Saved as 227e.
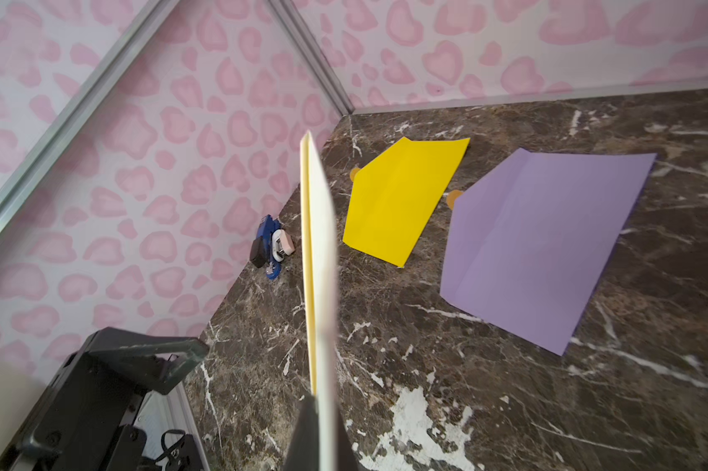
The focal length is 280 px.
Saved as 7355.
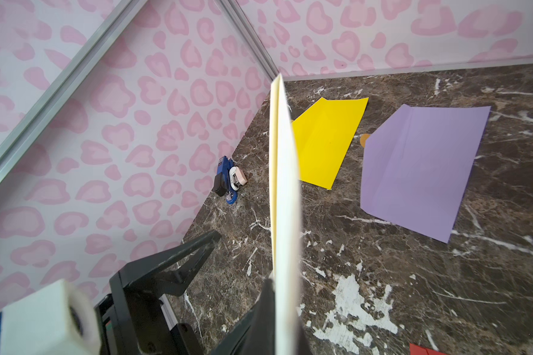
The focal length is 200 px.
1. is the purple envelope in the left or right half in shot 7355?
right
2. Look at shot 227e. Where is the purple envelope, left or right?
right
